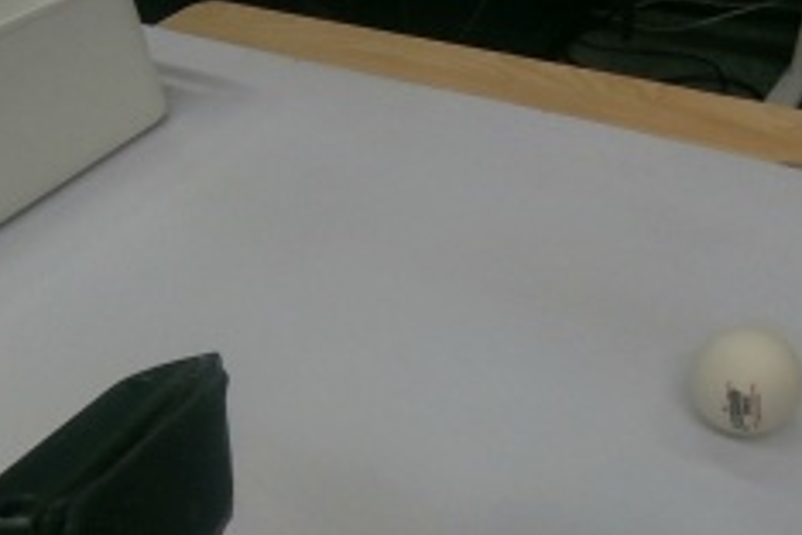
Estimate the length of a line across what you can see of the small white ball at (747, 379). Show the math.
Actual size: about 4.0 cm
Edge pixels: (747, 327), (747, 437)
Apparent size = 437 - 327 = 110 px
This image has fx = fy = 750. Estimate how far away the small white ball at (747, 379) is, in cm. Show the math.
Depth = focal length * actual size / apparent size = 750 * 4.0 / 110 = 27.3 cm
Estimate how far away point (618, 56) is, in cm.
183.4
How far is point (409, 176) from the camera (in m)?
0.423
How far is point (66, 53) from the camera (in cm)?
40.7
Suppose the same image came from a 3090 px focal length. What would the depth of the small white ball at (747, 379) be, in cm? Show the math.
Depth = focal length * actual size / apparent size = 3090 * 4.0 / 110 = 112.4 cm
